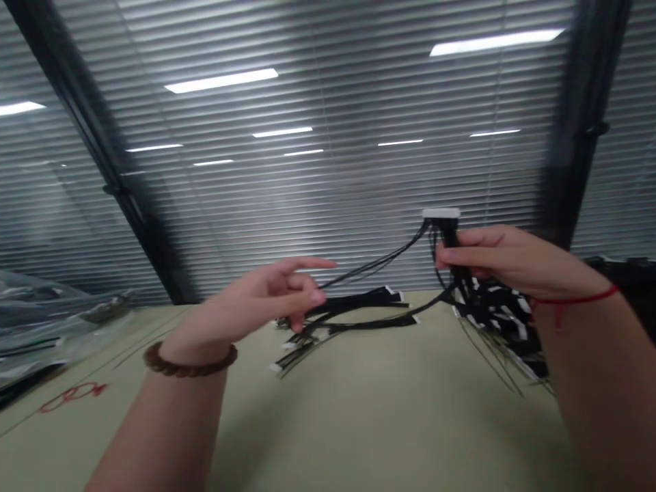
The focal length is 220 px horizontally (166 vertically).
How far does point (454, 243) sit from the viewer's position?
0.182m

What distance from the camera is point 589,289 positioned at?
0.498ft

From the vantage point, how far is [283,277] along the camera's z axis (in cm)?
21.1

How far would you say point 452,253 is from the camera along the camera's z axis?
177mm

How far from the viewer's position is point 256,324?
0.574 ft

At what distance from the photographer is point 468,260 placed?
17.1 centimetres

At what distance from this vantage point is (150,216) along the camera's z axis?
1.970ft

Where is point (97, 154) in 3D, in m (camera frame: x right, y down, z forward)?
(-0.521, -0.275, 0.525)

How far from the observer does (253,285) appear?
0.185m

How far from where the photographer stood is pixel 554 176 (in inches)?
19.63
